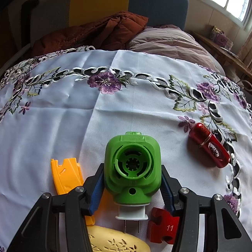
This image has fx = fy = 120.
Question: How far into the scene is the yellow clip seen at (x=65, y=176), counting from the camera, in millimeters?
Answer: Roughly 88 mm.

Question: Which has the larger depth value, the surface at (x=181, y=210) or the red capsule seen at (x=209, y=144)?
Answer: The red capsule seen at (x=209, y=144).

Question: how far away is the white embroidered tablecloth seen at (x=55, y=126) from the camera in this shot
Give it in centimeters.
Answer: Roughly 13.7 cm.

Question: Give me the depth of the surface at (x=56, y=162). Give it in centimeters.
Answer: Roughly 9.5 cm.

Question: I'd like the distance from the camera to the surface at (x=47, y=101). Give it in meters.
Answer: Roughly 0.158 m.

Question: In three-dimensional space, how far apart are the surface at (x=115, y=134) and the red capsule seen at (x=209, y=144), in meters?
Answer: Roughly 0.116 m.

